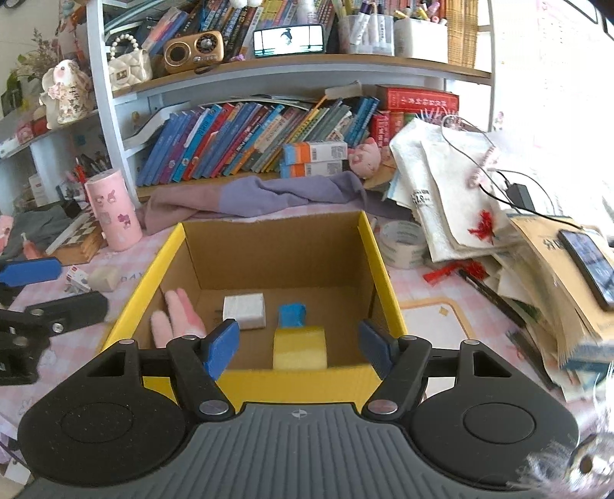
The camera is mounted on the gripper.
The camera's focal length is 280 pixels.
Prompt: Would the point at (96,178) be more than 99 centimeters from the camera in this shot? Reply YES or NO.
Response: NO

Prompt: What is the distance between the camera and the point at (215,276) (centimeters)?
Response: approximately 39.4 centimeters

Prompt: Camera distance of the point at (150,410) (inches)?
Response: approximately 2.0 inches

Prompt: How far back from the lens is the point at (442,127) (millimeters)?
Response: approximately 500 millimeters

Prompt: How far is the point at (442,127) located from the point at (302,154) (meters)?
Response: approximately 0.313 meters

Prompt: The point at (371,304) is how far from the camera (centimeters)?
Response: approximately 28.9 centimeters

